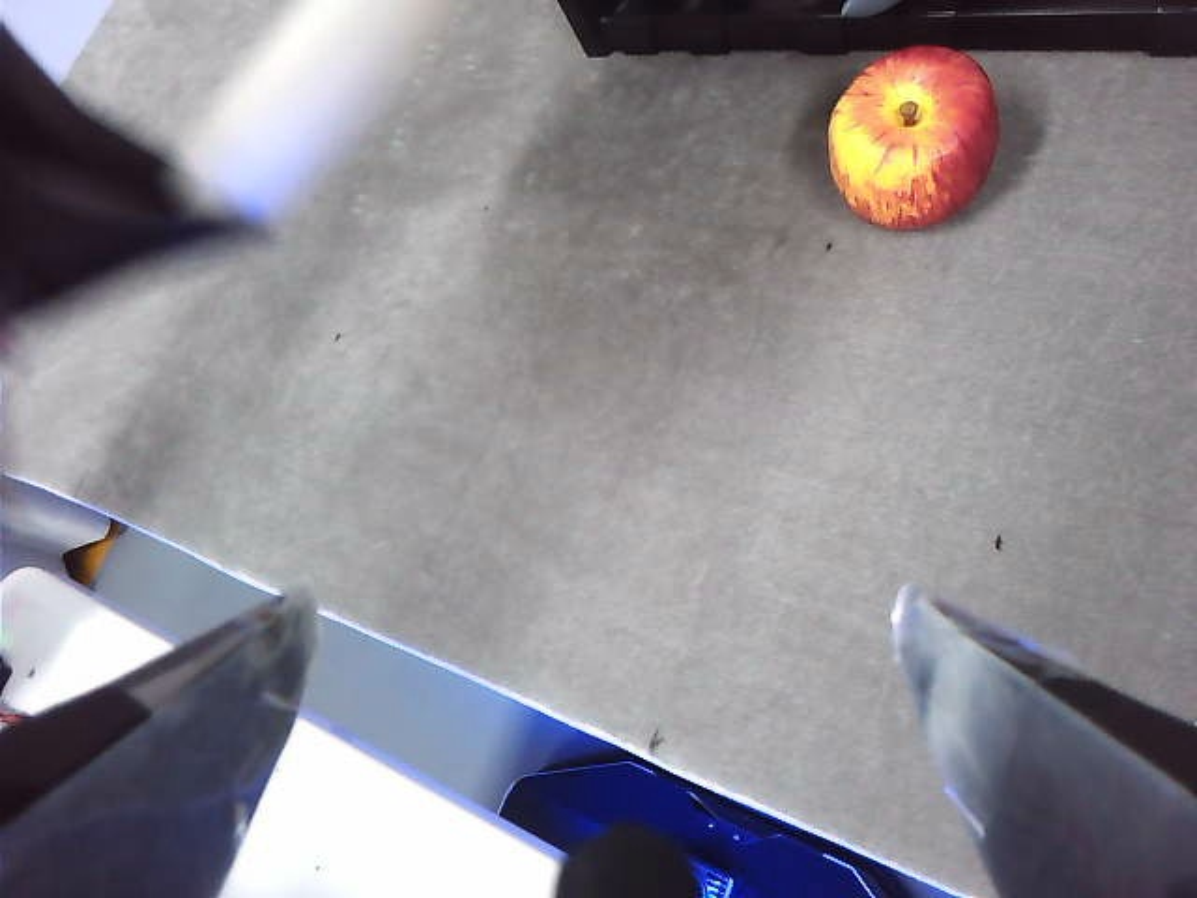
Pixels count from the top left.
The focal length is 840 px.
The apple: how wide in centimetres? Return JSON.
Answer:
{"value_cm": 6.9}
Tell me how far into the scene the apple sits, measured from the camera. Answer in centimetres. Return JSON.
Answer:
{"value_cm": 34.7}
